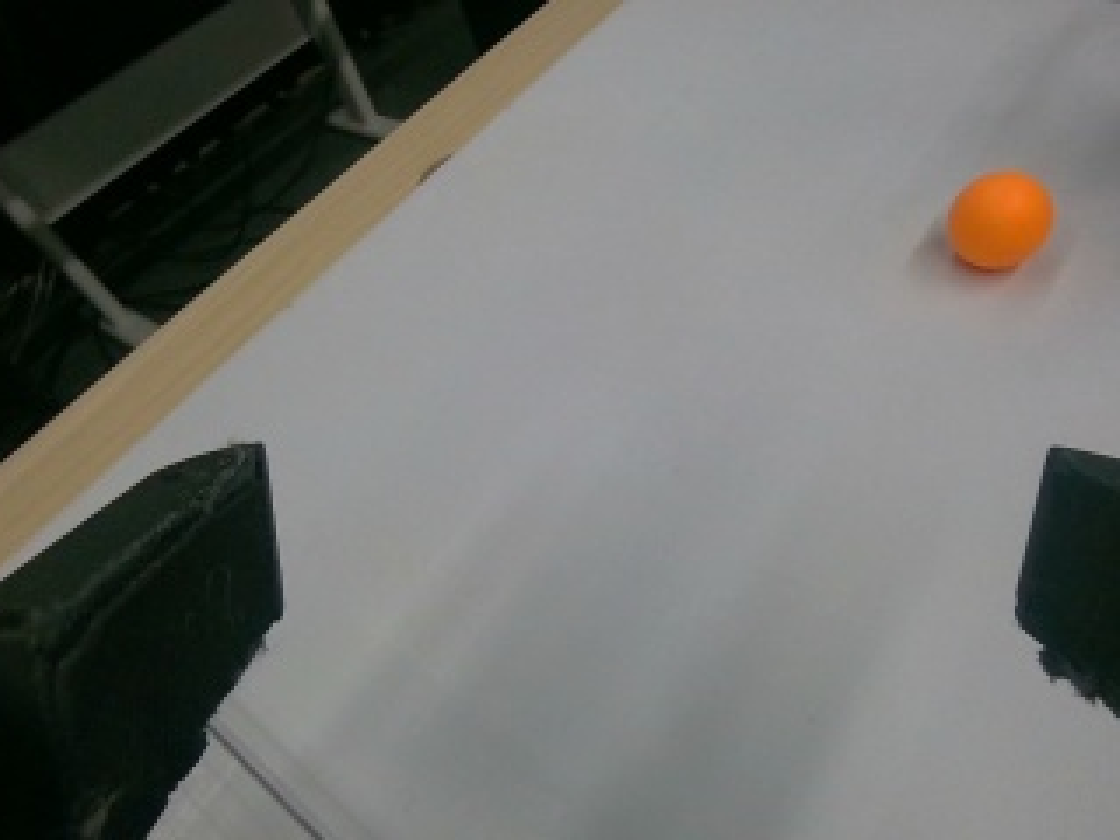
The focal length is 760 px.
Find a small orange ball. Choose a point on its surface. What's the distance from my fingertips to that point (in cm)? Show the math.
Where the fingertips would meet: pixel (649, 463), depth: about 11.2 cm
Small orange ball: pixel (999, 218), depth: about 30.5 cm
Ahead = object depth - fingertip depth = 30.5 - 11.2 = 19.3 cm
Right of the fingertips: about 16.0 cm
Down from the fingertips: about -8.8 cm
Total distance = sqrt(ahead^2 + right^2 + down^2) = sqrt(19.3^2 + 16.0^2 + (-8.8)^2) = 26.6 cm
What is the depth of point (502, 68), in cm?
57.4
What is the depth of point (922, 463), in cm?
28.2
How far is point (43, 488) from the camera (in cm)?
39.3
